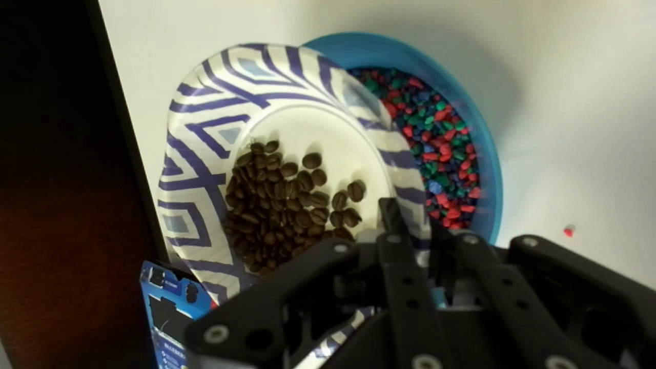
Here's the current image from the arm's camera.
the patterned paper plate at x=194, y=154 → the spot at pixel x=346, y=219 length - 90mm
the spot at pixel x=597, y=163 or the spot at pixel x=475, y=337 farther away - the spot at pixel x=597, y=163
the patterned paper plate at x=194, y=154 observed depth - 206mm
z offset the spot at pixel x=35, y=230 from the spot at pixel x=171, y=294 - 364mm
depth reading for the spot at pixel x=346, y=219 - 195mm
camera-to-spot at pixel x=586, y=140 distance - 212mm
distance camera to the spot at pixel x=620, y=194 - 211mm
